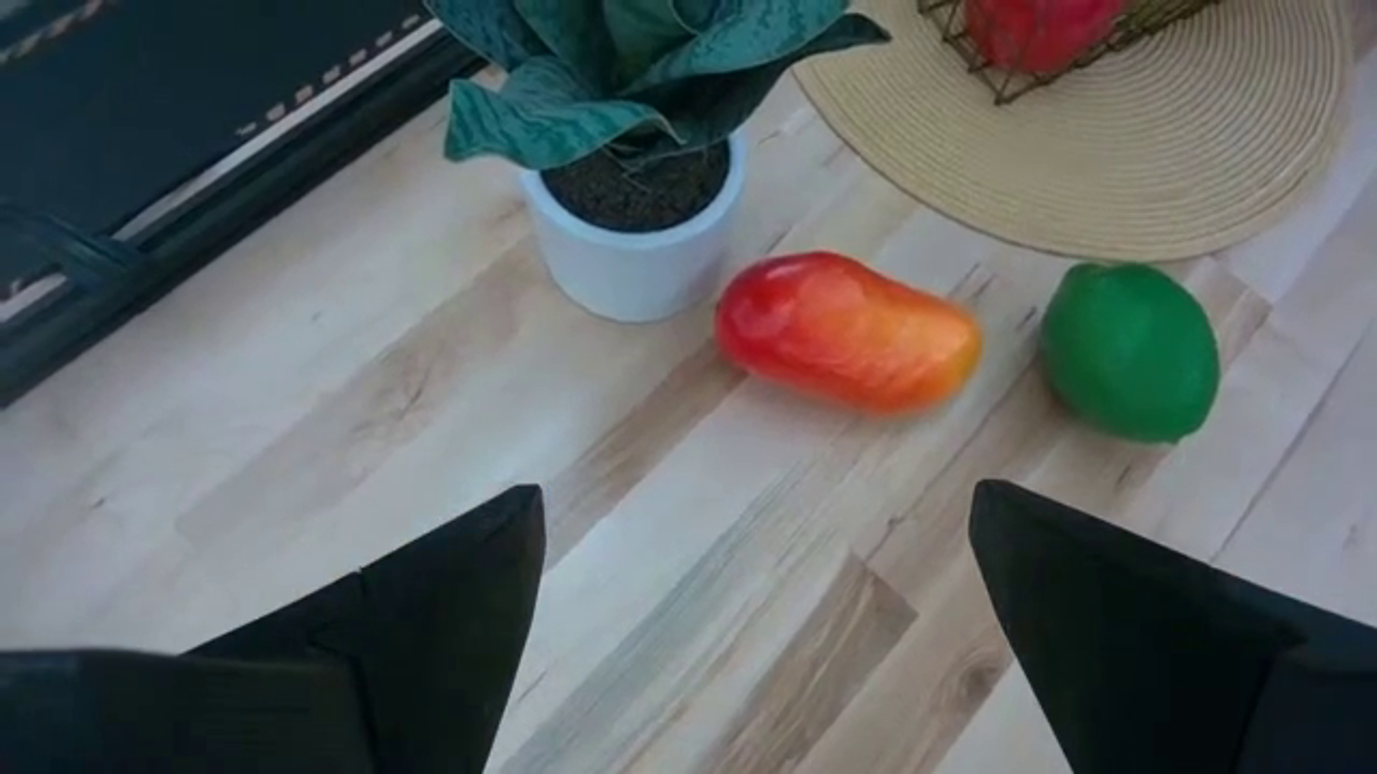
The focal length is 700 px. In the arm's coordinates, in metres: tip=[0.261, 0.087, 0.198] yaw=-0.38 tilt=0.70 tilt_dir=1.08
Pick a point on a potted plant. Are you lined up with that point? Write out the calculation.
Potted plant: at (642, 76)
Spot straight below the gripper: (673, 601)
Offset right in the image ≈ -0.021 m
Offset up in the image ≈ 0.152 m
Image right, in the arm's axes = (cos(yaw), sin(yaw)) = (cos(-0.38), sin(-0.38)) = (0.929, -0.371)
Image up, in the arm's axes = (-sin(yaw), cos(yaw)) = (0.371, 0.929)
Move = offset right * image right + offset up * image up = -0.021 * (0.929, -0.371) + 0.152 * (0.371, 0.929) = (0.037, 0.149) m
New position = tip + move = (0.261, 0.087) + (0.037, 0.149) = (0.298, 0.236) m
Distance to move = sqrt(0.037^2 + 0.149^2) = 0.154 m
Lined up (within 0.02 m)? 0.154 >= 0.02, so no
